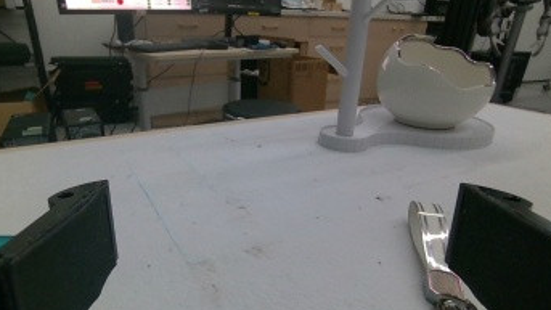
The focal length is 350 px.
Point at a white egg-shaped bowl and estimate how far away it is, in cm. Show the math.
Location: (436, 85)
Edges: (381, 64), (481, 108)
Span in pixels = sqrt((481 - 381)^2 + (108 - 64)^2) = 109 px
Real span ≈ 12.6 cm
Depth = focal length * real span / span in pixels = 350 * 12.6 / 109 = 40.5 cm
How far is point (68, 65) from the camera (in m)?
2.127
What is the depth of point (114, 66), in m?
2.171
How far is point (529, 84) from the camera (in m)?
3.916
